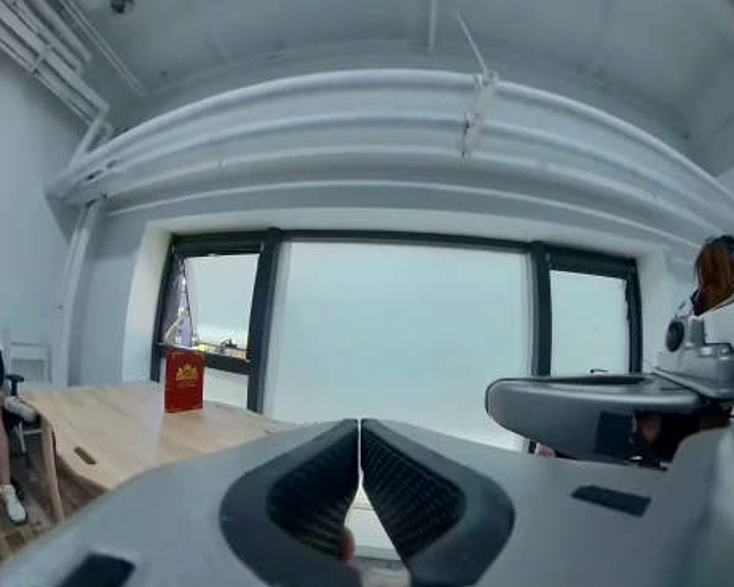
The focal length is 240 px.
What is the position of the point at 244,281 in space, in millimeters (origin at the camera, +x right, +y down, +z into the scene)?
(-872, -91, 1602)

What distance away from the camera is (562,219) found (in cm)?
107.9

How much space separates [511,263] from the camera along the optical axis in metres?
1.392

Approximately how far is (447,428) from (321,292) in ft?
3.614

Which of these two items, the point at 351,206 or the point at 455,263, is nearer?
the point at 351,206

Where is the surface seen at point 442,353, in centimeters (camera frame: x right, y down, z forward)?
(43.6, 34.1, 132.4)

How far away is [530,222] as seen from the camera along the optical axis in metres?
1.100

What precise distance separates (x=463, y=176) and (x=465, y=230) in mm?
305

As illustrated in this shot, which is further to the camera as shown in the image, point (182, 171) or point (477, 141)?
point (182, 171)

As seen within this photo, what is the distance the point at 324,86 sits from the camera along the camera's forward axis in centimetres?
70.9

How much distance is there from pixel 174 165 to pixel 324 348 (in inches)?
53.87

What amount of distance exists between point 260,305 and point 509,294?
4.966 ft

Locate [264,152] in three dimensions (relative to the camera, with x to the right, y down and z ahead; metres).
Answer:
(-0.492, -0.692, 1.021)

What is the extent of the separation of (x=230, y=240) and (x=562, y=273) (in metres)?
2.208

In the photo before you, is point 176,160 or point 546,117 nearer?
point 546,117

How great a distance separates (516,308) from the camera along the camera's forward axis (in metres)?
1.337

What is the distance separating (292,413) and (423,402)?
2.586ft

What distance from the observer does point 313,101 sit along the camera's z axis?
0.762 m

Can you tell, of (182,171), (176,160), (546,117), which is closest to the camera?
(546,117)

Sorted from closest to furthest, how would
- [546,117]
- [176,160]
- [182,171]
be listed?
[546,117] → [176,160] → [182,171]

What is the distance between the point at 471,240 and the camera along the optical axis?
139.3 centimetres

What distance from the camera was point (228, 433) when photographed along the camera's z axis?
2.374 feet

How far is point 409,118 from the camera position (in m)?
0.862
